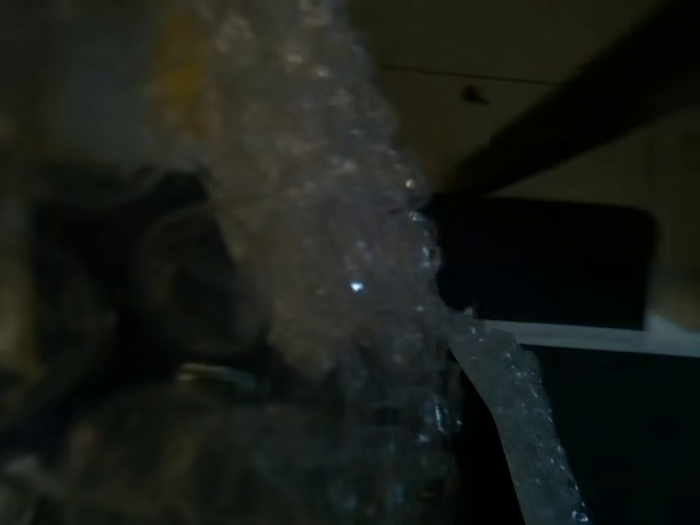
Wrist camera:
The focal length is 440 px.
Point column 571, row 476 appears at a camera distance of 3 in.
